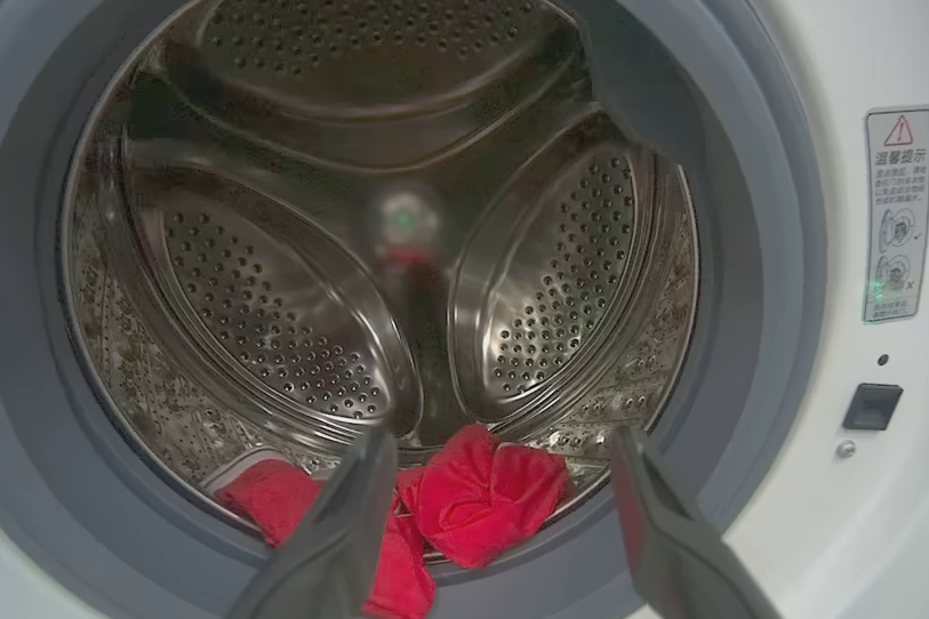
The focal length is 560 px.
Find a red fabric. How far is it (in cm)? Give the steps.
Location: (493, 488)
Edge pixels: (439, 453), (534, 533)
Size in pixels = sqrt((534 - 439)**2 + (533 - 453)**2) = 124 px
Real size ~ 7.6 cm
Distance from the camera = focal length * real size / size in pixels = 560 * 7.6 / 124 = 34.3 cm
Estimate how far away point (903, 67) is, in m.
0.176
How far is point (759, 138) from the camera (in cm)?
17.9
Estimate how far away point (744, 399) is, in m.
0.225
